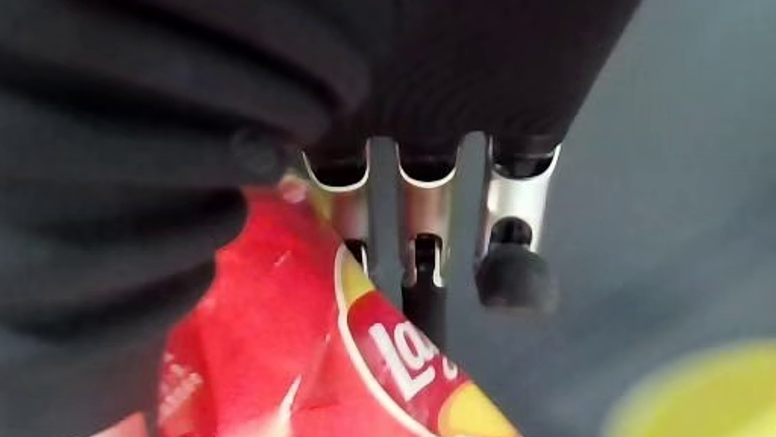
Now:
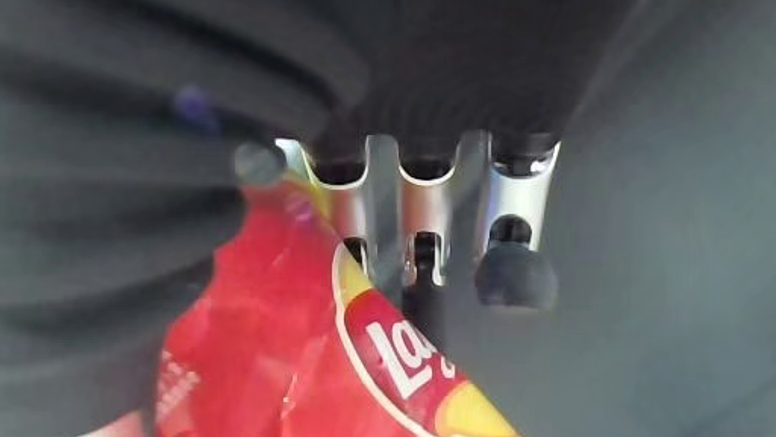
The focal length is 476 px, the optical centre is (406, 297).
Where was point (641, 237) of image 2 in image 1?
[679, 62]
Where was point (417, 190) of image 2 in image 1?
moved
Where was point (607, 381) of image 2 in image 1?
[615, 263]
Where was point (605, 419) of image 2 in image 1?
[609, 312]
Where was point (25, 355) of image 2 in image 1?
on the gripper
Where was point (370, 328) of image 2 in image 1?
moved
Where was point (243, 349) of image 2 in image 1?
moved
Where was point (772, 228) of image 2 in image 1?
out of view
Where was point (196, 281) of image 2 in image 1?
on the gripper
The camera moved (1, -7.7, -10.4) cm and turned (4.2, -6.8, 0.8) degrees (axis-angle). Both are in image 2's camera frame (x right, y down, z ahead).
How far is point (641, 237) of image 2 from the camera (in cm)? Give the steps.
Match in image 1: (679, 62)
Lens distortion: small
Corrected for the turn = (679, 62) rotated by (-4.2, 6.8, -0.8) degrees = (745, 83)
Disparity in y = 83 - 237 = -154 px
Pixels from centre = 83 - 297 = -214 px
Depth = (focal length * move down - pixels from centre * move ahead) / disparity = (476 * (-7.7) - (-214) * (-10.4)) / (-154) = (-3665.2 - 2225.6) / (-154) = -5890.8 / (-154) = 38.3 cm
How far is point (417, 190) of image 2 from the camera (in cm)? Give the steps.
Match in image 1: it moved, so can't triangulate
Depth by eye ~ 13.0 cm
